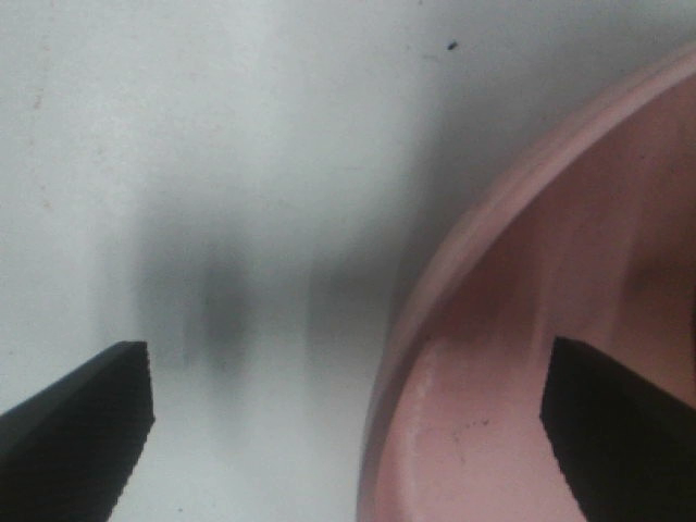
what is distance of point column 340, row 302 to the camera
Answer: ~13.3 cm
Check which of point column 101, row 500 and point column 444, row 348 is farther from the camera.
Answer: point column 444, row 348
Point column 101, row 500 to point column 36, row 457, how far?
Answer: ~2.6 cm
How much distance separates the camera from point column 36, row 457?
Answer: ~7.8 cm
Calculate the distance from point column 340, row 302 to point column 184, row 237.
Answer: ~4.0 cm
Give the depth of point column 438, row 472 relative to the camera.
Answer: ~14.4 cm
